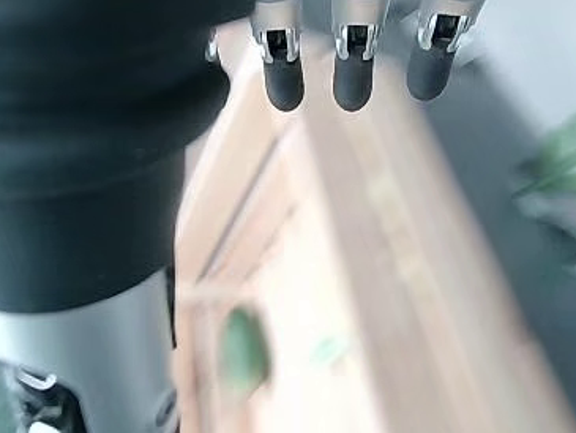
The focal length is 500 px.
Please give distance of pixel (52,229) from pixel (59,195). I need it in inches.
About 0.2 inches
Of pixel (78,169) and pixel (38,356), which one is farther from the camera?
Pixel (38,356)
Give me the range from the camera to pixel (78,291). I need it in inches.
About 3.0 inches
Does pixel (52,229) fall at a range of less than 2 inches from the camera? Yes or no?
No
